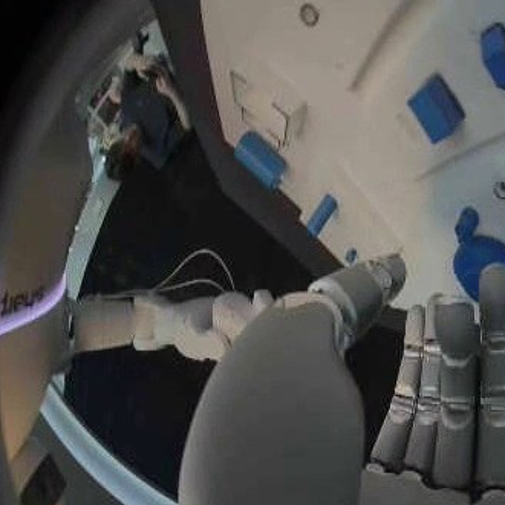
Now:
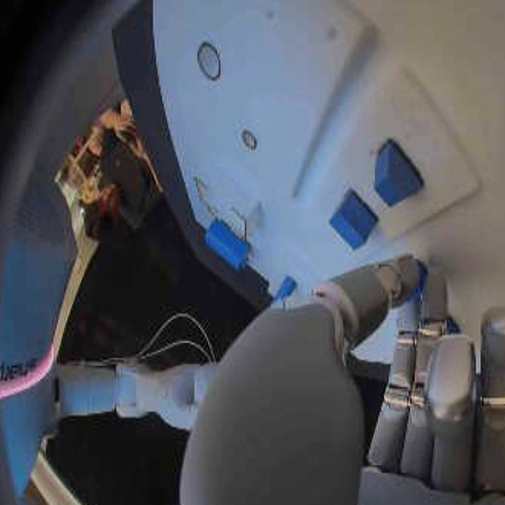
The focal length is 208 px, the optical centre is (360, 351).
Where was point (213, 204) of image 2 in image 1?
[249, 106]
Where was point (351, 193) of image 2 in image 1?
[436, 78]
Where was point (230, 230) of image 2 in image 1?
[264, 142]
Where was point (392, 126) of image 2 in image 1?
[502, 8]
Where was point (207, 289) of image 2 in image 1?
[231, 224]
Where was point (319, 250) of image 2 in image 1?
[374, 158]
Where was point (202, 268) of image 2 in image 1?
[228, 201]
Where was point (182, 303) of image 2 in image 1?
[205, 237]
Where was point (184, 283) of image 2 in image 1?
[207, 217]
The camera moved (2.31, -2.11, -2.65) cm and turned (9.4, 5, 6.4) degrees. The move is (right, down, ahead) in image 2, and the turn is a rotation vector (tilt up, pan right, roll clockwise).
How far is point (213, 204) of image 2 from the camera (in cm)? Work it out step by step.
Same point in image 1: (249, 106)
Lens distortion: too large to triangulate
Estimated depth ≈ 17.2 cm
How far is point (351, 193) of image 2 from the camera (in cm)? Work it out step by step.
Same point in image 1: (436, 78)
Lens distortion: too large to triangulate
Estimated depth ≈ 10.3 cm
